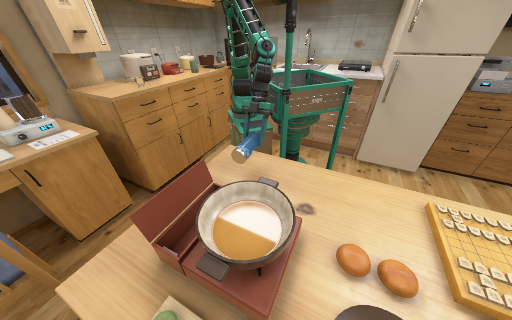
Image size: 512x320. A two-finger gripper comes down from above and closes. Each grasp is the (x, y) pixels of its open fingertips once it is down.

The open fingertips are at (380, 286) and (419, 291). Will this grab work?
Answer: Yes

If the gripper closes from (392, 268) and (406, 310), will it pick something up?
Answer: No

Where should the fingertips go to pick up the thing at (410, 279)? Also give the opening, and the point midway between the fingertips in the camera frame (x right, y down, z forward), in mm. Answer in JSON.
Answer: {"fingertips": [[378, 283], [420, 291]], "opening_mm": 89, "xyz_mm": [342, 306, 438]}

